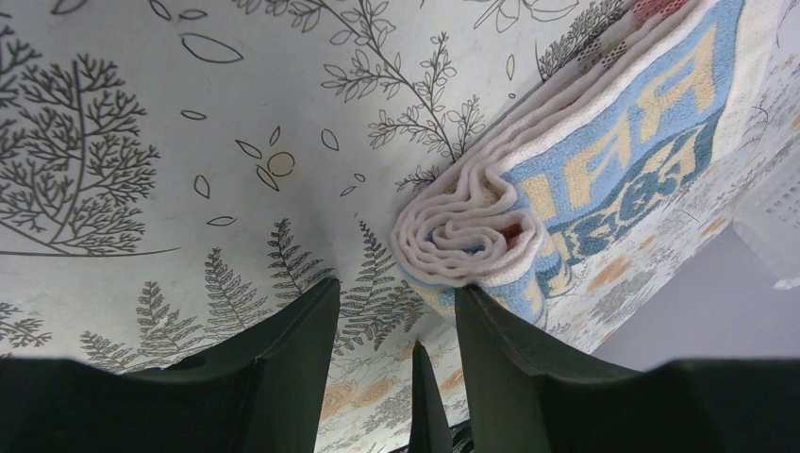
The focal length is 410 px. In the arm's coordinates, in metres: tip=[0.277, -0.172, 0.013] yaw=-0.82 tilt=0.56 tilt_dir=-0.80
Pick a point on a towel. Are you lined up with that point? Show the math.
Towel: at (615, 134)
Spot straight below the gripper: (378, 261)
Offset right in the picture ≈ 0.093 m
Offset up in the picture ≈ 0.035 m
Picture right, in the arm's axes = (cos(yaw), sin(yaw)) = (cos(-0.82), sin(-0.82)) = (0.682, -0.731)
Picture up, in the arm's axes = (-sin(yaw), cos(yaw)) = (0.731, 0.682)
Move = offset right × picture right + offset up × picture up = 0.093 × (0.682, -0.731) + 0.035 × (0.731, 0.682) = (0.089, -0.044) m
Goal = tip + move = (0.277, -0.172) + (0.089, -0.044) = (0.366, -0.216) m
Length of the move = √(0.089² + (-0.044)²) = 0.099 m
Lined up (within 0.02 m)? 0.099 ≥ 0.02, so no
